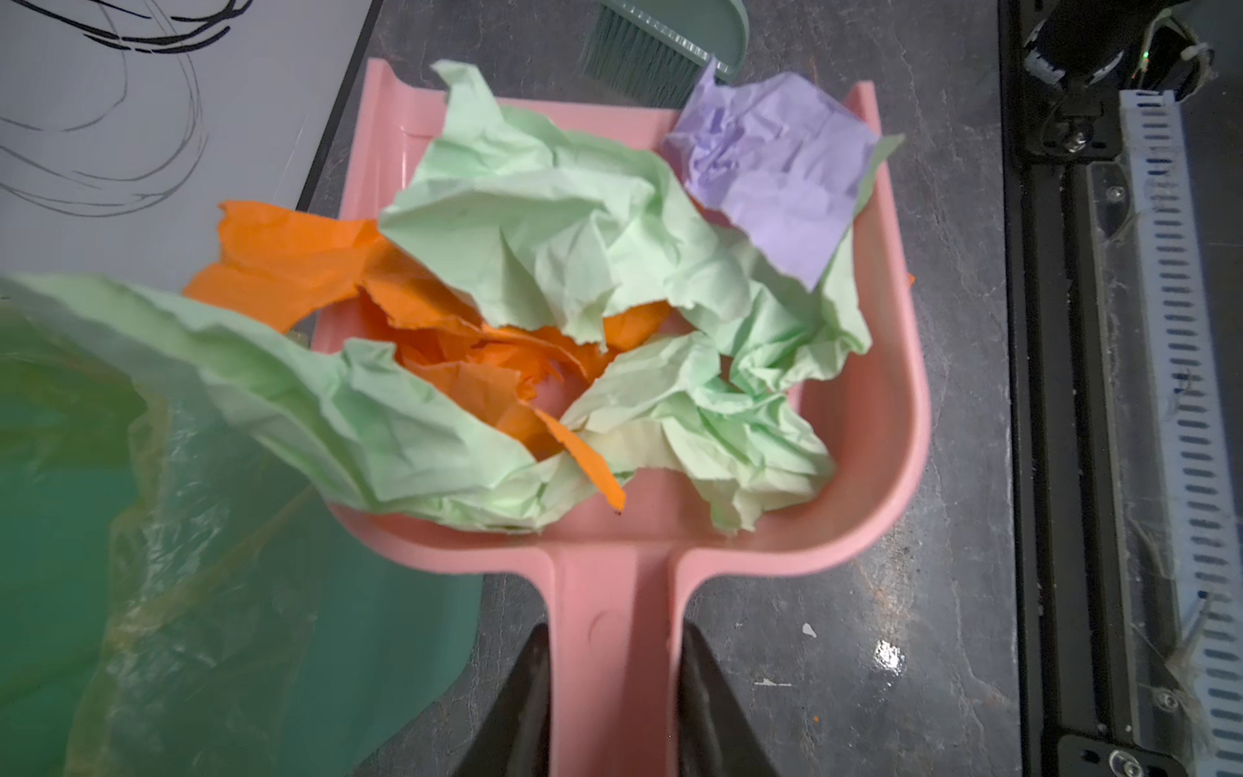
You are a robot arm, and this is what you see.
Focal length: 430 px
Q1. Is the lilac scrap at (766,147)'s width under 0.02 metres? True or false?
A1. false

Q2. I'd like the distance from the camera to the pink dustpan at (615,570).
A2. 8.2 centimetres

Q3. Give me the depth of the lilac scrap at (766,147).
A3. 11.5 centimetres

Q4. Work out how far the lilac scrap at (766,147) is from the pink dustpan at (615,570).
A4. 10.6 centimetres

